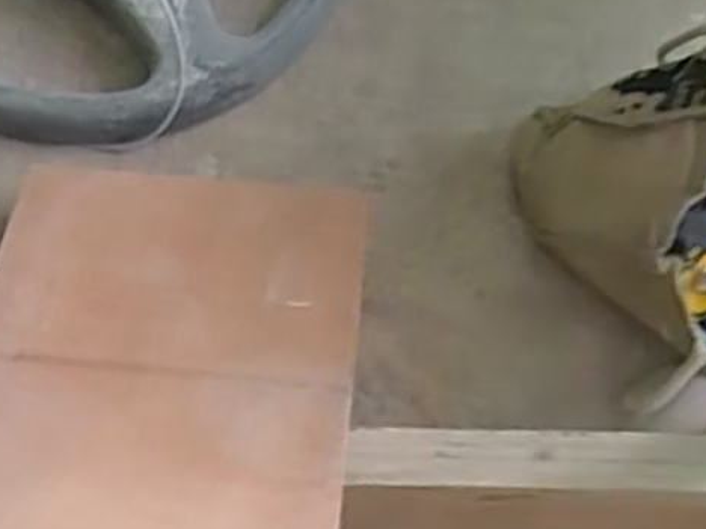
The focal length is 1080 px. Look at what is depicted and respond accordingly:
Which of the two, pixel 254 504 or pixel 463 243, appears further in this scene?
pixel 463 243

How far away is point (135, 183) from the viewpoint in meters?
0.761

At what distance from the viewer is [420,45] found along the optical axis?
87.4 cm

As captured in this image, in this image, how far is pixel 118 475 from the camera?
63.0cm

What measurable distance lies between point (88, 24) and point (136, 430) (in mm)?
366

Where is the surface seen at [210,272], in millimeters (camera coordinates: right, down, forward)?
(-94, 5, 714)

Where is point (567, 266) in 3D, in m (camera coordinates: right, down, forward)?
(0.147, 0.000, 0.761)

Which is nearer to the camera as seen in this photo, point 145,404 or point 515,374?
point 145,404

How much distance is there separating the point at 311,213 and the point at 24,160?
23.3 centimetres

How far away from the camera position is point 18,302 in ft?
2.261

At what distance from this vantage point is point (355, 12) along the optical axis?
0.876 m

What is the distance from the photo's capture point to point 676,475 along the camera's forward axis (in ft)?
2.255

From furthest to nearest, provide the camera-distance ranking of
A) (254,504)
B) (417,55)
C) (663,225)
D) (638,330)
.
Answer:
(417,55)
(638,330)
(663,225)
(254,504)

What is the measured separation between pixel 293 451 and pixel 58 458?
138 millimetres

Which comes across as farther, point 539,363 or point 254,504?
point 539,363

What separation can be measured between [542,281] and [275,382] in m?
0.223

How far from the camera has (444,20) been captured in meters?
0.885

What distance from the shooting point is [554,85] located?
852 mm

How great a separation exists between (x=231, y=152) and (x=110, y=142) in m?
0.093

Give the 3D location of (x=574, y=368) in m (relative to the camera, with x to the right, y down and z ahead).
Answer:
(0.148, 0.069, 0.750)

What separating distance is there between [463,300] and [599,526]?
7.30 inches

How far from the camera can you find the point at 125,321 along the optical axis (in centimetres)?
68.8

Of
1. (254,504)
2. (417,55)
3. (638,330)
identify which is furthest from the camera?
(417,55)
